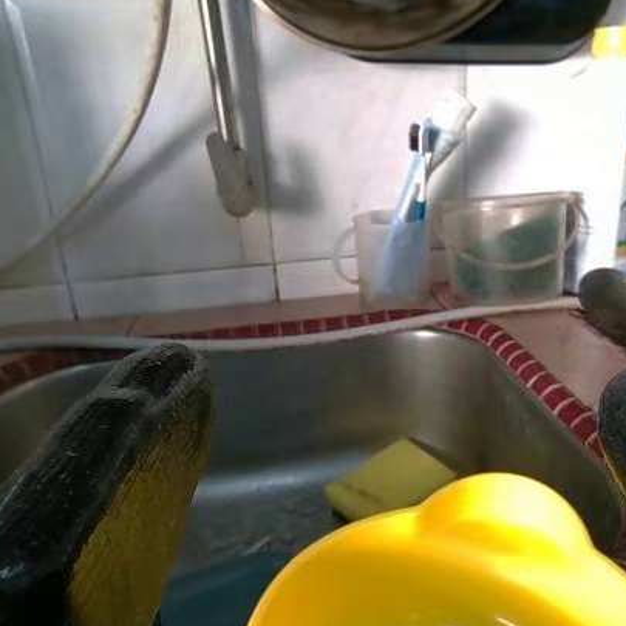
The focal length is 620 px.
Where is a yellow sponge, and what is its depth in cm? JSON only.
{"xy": [401, 473], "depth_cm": 54.5}
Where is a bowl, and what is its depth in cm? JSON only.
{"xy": [476, 595], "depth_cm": 19.7}
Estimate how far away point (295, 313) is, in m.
0.58
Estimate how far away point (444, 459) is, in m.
0.56
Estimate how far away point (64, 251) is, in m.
0.57
